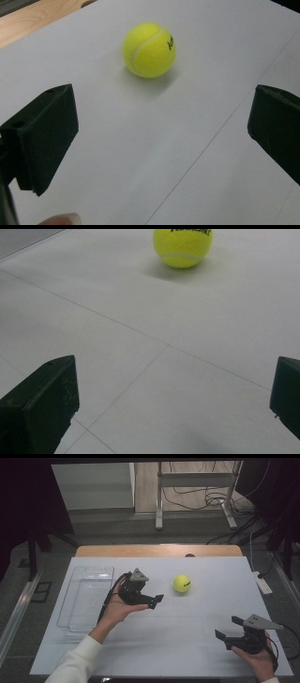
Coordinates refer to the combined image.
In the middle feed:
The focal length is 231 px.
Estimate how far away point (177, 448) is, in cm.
13.8
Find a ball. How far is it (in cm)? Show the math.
Position in the image: (183, 245)
Opposite edges: (154, 249), (209, 249)
Apparent span = 209 − 154 = 55 px
Actual span ≈ 6.1 cm
Depth = focal length × actual span ÷ apparent span = 231 × 6.1 ÷ 55 = 25.6 cm
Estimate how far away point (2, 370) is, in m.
0.20
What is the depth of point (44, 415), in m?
0.07
